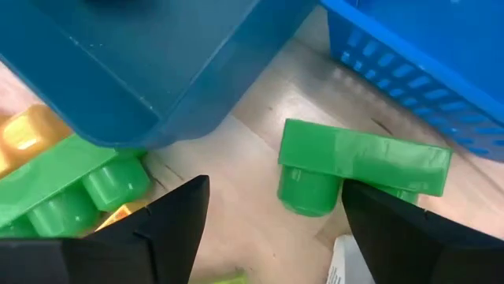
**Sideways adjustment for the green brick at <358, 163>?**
3.0 centimeters to the right

